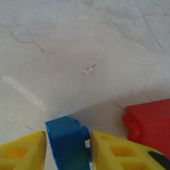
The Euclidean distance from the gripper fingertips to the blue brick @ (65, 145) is 1.1 cm.
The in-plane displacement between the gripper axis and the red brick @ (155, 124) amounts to 4.9 cm right and 1.9 cm up.
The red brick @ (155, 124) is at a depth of 7.7 cm.
